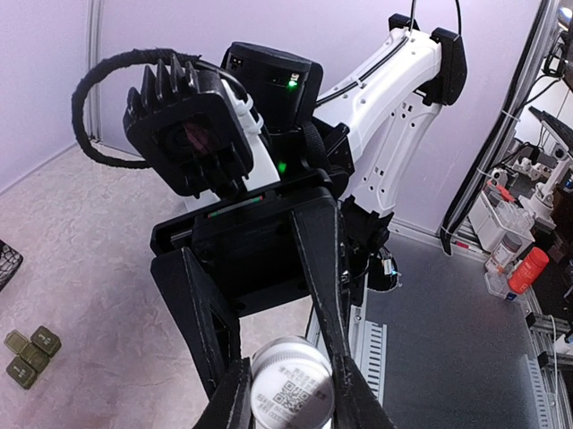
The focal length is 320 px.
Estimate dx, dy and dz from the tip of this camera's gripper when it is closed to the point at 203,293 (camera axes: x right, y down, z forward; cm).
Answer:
(-3.8, -1.6, 4.0)

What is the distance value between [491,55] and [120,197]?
825 millimetres

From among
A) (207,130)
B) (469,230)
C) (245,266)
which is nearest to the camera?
(207,130)

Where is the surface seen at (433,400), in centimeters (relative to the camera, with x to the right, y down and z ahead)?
(22.1, 28.1, 38.6)

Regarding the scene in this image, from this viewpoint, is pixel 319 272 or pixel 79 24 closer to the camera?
pixel 319 272

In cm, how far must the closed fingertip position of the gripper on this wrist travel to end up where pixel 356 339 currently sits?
40.7

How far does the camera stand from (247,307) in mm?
171

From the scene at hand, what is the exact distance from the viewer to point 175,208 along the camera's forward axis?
61.4 cm

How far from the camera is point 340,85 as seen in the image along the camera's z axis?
0.289m

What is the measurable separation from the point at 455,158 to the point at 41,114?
995 mm

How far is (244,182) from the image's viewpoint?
159 millimetres

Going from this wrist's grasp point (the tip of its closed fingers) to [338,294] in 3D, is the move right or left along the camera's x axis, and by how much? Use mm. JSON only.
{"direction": "right", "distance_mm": 18}

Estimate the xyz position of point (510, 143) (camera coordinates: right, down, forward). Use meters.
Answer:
(0.486, -0.156, 0.559)

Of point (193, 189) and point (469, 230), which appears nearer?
point (193, 189)

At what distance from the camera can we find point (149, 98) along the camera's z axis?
87mm

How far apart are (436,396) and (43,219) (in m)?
0.762

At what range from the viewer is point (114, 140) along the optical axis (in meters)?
0.831

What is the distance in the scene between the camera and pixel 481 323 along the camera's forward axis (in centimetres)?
53.3

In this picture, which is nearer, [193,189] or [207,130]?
[207,130]

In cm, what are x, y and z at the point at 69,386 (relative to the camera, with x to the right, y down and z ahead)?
(-27.6, 21.7, 29.1)

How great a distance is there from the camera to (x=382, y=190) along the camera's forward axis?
0.443 m

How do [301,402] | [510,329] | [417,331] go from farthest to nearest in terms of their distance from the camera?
[510,329], [417,331], [301,402]

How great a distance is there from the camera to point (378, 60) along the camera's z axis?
0.292m

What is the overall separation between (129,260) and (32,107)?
483 mm

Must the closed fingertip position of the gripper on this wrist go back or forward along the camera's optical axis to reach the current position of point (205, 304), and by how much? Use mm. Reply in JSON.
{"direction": "forward", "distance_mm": 35}

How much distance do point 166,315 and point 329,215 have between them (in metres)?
0.377

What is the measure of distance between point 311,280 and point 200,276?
0.173 feet
